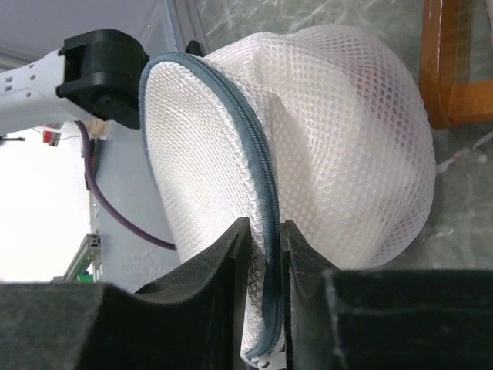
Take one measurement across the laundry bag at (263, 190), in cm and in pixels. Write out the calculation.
Physical size ≈ 17.6 cm
Opposite edges: (168, 220), (431, 139)
Size in the image = sqrt((431 - 168)^2 + (220 - 139)^2) = 275 px
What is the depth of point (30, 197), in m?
2.247
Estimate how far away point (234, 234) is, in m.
0.120
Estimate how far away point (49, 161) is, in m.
2.322
